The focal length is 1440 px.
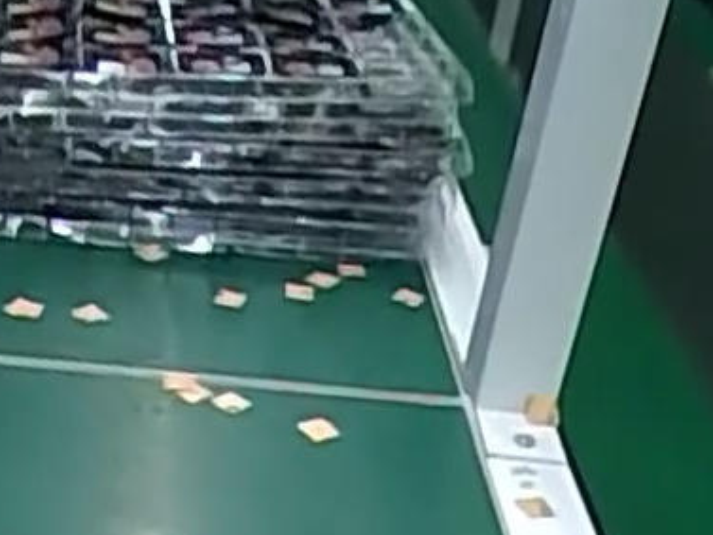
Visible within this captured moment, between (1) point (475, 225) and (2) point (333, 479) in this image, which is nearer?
(2) point (333, 479)

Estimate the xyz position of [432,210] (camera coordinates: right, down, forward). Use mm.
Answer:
(44, -33, 863)

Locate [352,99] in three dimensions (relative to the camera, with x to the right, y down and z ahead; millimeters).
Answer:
(-3, -97, 840)

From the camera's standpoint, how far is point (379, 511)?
0.631 meters

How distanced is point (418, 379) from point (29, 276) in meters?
0.219

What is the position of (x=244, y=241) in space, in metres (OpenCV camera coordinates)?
(-0.065, -0.016, 0.846)

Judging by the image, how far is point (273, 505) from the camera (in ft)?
2.083

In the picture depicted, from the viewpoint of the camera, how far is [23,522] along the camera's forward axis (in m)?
0.590

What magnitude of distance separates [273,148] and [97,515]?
28.8 centimetres

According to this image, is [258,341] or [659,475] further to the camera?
[659,475]

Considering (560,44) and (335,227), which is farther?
(335,227)

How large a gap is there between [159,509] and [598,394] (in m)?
0.311

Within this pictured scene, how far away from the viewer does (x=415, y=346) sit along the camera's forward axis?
0.789 metres

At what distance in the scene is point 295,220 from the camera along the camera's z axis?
0.846 m

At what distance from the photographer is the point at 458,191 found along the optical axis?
86.5cm

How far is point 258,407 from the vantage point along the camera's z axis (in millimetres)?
708

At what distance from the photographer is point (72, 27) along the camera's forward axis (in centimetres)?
86.9

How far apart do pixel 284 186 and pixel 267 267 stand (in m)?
0.048

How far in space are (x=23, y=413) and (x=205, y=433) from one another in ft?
0.285

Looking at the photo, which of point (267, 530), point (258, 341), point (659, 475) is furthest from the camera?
point (659, 475)

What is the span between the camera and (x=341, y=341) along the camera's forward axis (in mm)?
769

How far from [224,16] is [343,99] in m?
0.107

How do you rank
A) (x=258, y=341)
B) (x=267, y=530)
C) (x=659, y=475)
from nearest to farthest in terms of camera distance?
(x=267, y=530)
(x=258, y=341)
(x=659, y=475)
